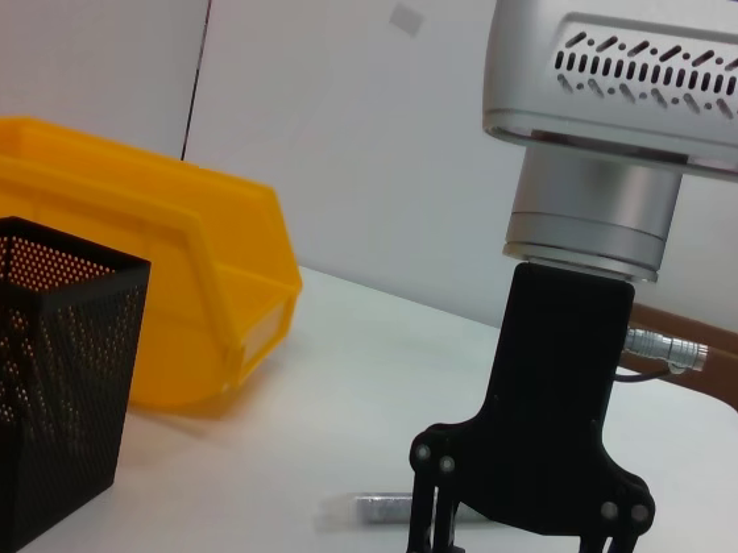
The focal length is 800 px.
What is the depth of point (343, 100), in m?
0.796
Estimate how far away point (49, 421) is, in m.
0.307
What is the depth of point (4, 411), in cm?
29.3
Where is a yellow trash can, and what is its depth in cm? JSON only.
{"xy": [204, 263], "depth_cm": 41.2}
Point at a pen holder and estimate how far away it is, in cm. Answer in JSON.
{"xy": [44, 303], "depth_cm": 28.0}
